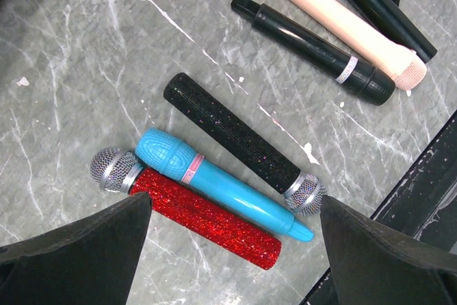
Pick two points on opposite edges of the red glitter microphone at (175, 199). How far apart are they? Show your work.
Physical size ≈ 23.1 cm
Edges: (93, 158), (280, 251)
Size in pixels = √((280 − 93)² + (251 − 158)²) = 209 px
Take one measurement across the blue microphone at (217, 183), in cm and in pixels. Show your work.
Physical size ≈ 23.5 cm
Edges: (140, 139), (312, 237)
Size in pixels = √((312 − 140)² + (237 − 139)²) = 198 px
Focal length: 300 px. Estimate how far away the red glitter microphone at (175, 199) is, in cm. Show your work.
Distance from the camera = focal length × physical size / size in pixels = 300 × 23.1 / 209 = 33.2 cm
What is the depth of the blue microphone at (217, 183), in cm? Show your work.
Distance from the camera = focal length × physical size / size in pixels = 300 × 23.5 / 198 = 35.6 cm
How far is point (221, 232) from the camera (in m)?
0.335
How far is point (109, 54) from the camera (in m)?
0.362
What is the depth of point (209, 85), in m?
0.379
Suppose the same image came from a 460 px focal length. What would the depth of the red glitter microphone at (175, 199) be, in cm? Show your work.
Distance from the camera = focal length × physical size / size in pixels = 460 × 23.1 / 209 = 50.8 cm
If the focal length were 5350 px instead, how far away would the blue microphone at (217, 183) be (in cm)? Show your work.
Distance from the camera = focal length × physical size / size in pixels = 5350 × 23.5 / 198 = 635.0 cm
